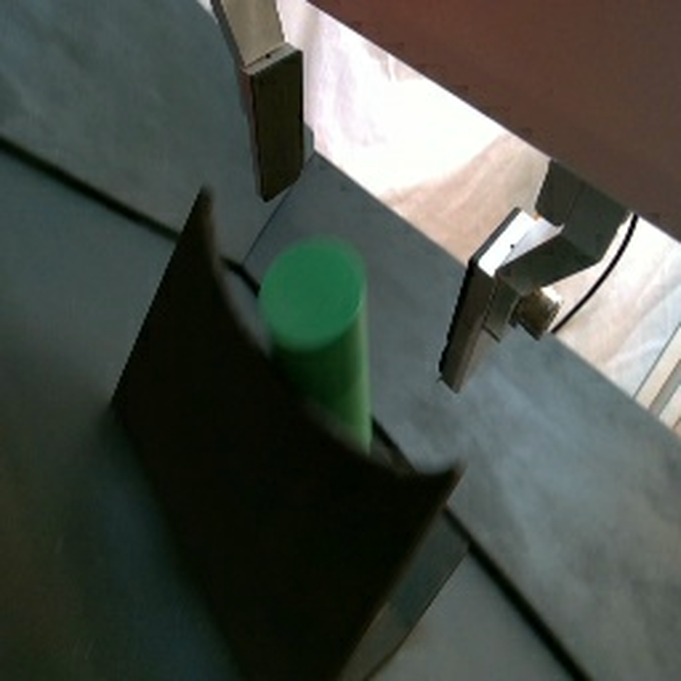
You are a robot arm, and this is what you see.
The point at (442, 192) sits 0.582 m from the camera.
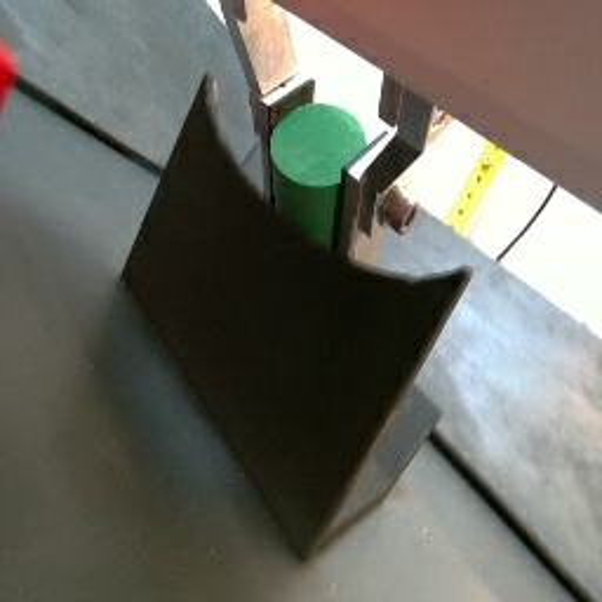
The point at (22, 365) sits 0.090 m from the camera.
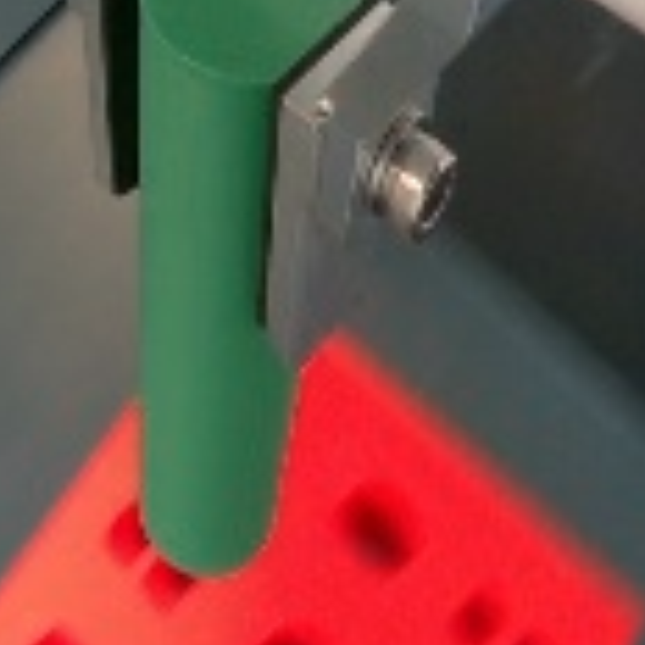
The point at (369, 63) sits 0.115 m from the camera.
